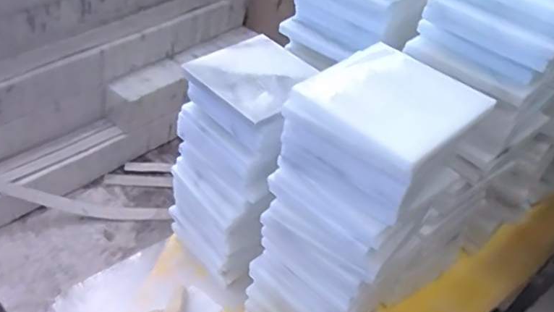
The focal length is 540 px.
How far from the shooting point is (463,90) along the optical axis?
0.381 metres

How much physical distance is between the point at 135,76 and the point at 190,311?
1123mm

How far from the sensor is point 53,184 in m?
1.374

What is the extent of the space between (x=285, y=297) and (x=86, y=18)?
115.2 cm

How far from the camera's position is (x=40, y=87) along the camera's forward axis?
1.331 m

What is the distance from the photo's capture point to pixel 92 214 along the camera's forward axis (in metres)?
1.374

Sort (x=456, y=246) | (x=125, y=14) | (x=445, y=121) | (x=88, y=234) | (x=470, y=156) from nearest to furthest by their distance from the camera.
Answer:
(x=445, y=121), (x=470, y=156), (x=456, y=246), (x=88, y=234), (x=125, y=14)

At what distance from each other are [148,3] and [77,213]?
64.3 cm

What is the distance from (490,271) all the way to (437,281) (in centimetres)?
7.1

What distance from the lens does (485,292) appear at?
2.211 ft

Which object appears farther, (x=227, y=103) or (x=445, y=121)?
(x=227, y=103)

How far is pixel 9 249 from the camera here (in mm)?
1244

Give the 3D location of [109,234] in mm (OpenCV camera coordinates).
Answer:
(-432, 201, 1352)

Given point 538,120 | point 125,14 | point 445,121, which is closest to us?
point 445,121

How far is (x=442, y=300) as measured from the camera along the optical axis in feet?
2.168

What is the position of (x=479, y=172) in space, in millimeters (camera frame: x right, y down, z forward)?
(170, 15, 468)

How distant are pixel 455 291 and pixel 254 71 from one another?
382mm

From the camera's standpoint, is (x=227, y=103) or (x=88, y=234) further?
(x=88, y=234)

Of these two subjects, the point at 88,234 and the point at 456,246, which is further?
the point at 88,234

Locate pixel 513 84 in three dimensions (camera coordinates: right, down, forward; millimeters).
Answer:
(173, -52, 413)

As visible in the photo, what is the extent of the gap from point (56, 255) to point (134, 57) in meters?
0.586

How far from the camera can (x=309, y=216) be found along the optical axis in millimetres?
421

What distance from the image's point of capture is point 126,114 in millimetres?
1466
